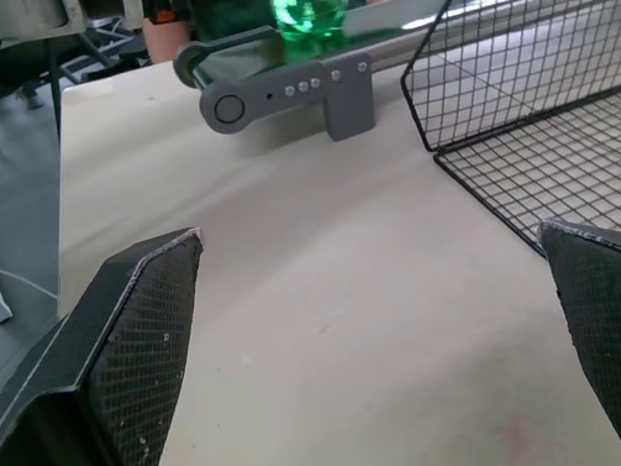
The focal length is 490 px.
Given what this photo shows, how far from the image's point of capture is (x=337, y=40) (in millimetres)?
394

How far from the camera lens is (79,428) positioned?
2.31 inches

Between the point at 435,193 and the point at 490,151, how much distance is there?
69mm

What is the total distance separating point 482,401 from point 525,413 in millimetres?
19

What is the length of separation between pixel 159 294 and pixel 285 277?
0.226 meters

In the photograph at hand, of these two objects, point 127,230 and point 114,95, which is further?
point 114,95

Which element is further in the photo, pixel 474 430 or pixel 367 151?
pixel 367 151

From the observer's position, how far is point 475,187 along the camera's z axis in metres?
0.340

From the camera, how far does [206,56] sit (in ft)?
1.354

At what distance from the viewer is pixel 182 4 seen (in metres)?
0.317

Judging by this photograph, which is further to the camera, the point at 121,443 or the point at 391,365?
the point at 391,365

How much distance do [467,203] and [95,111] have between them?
424mm

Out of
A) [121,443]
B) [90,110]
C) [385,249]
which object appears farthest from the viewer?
[90,110]

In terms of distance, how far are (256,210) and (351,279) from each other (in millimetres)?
102

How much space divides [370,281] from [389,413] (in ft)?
0.281

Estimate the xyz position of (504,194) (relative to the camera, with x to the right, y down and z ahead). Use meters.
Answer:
(0.133, -0.026, 0.328)

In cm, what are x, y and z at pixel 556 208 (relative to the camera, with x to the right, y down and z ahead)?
(16.1, -1.6, 31.1)

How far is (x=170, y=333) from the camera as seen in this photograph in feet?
0.262

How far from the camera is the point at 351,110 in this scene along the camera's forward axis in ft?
1.330

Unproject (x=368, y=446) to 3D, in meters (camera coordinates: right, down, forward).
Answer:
(0.025, 0.093, 0.213)

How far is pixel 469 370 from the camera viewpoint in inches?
9.23

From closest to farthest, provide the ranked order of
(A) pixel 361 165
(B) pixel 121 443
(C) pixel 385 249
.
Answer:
1. (B) pixel 121 443
2. (C) pixel 385 249
3. (A) pixel 361 165

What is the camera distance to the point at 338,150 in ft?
1.328
